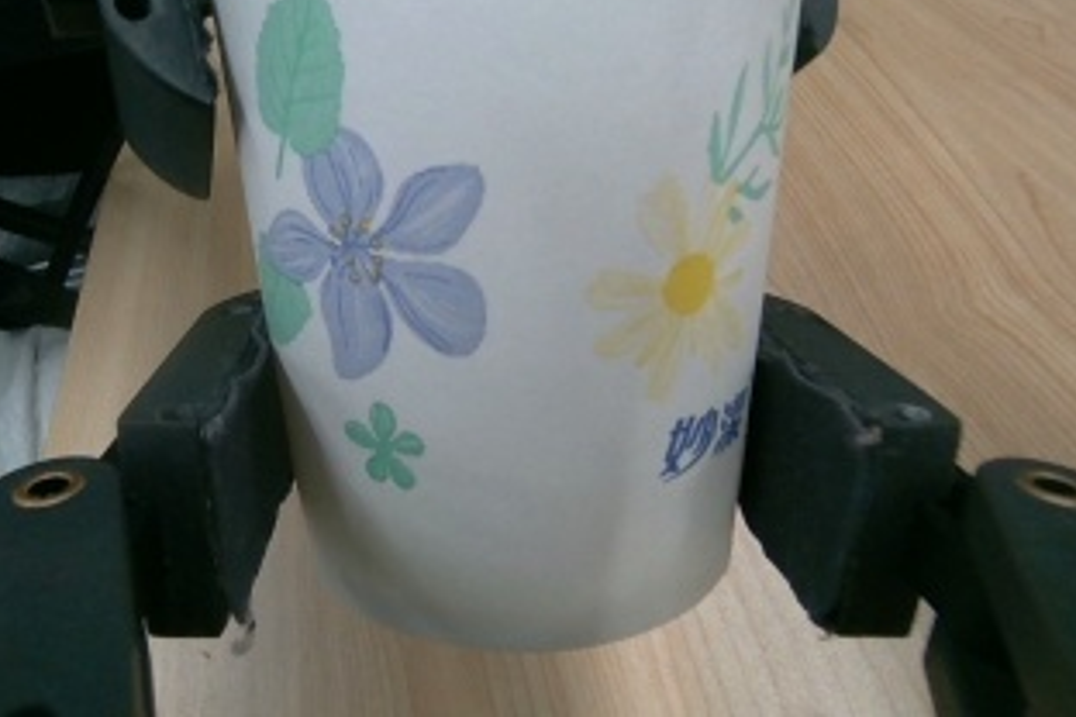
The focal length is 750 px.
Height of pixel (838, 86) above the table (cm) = 0
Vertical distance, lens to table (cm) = 20
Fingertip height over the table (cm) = 11
